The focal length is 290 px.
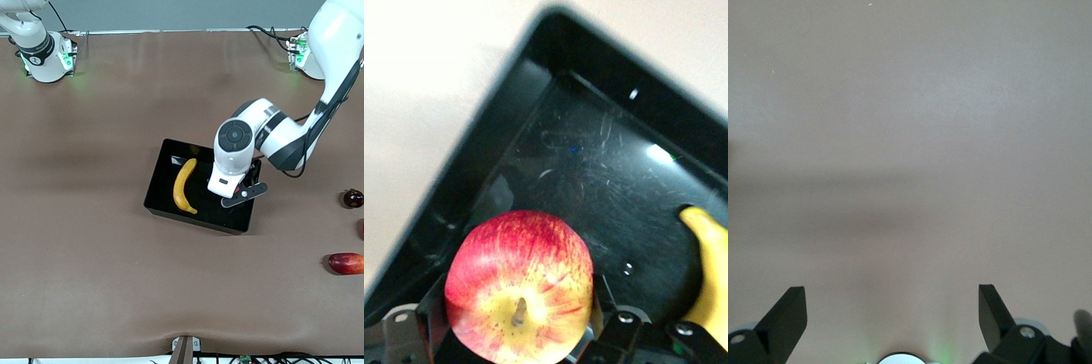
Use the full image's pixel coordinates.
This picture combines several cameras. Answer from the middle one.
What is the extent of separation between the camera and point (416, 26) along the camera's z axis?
0.835 feet

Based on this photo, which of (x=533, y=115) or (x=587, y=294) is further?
(x=533, y=115)

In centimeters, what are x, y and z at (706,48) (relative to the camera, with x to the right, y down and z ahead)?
(12.6, -10.5, 23.2)

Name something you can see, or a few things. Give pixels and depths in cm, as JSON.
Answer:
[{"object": "apple", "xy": [518, 282], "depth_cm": 12.0}]

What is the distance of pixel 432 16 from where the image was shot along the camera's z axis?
252 mm

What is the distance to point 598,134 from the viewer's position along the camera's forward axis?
25.1cm

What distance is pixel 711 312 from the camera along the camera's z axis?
231 mm

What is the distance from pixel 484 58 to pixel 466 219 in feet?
0.475

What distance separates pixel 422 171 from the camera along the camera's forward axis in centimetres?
27.4

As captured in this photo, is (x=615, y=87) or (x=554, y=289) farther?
(x=615, y=87)

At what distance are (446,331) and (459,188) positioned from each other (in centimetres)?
10.4

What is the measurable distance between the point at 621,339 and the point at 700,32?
0.235m

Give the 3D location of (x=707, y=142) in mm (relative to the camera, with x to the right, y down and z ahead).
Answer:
(104, -26, 191)

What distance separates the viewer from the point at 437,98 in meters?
0.262

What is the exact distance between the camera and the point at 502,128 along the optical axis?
21.8 centimetres

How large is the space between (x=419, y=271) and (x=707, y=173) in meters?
0.263

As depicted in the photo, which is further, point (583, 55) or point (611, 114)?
point (611, 114)

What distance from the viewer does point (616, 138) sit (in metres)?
0.250
